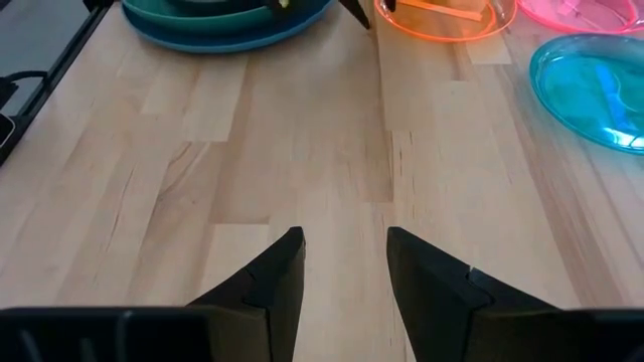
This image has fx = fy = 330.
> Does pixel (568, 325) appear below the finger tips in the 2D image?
Yes.
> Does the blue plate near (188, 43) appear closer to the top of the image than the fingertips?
Yes.
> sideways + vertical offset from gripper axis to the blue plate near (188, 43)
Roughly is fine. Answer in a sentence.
It's 147 millimetres left and 72 millimetres up.
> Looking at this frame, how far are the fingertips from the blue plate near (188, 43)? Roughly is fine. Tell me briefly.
Close to 315 millimetres.
